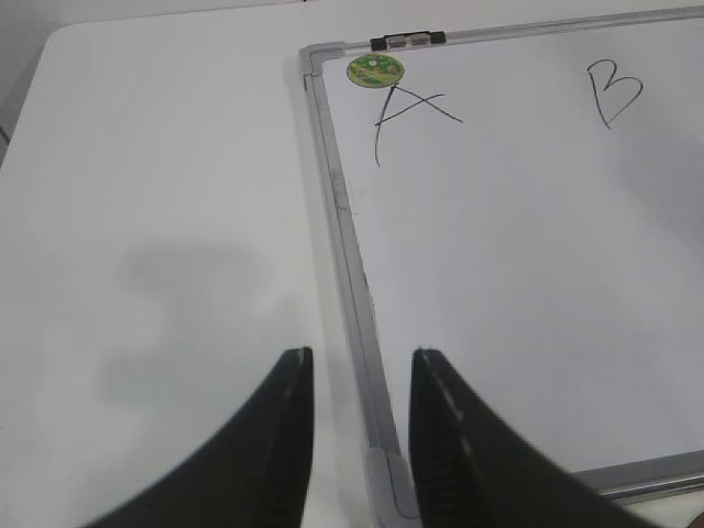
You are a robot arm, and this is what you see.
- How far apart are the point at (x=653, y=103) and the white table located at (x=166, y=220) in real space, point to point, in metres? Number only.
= 0.453
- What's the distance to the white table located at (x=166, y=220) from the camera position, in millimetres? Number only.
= 431
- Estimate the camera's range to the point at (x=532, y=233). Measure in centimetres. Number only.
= 41.7
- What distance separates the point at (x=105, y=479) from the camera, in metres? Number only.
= 0.310
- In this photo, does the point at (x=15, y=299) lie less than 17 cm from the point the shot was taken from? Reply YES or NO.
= NO.
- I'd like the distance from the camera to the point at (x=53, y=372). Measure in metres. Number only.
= 0.351
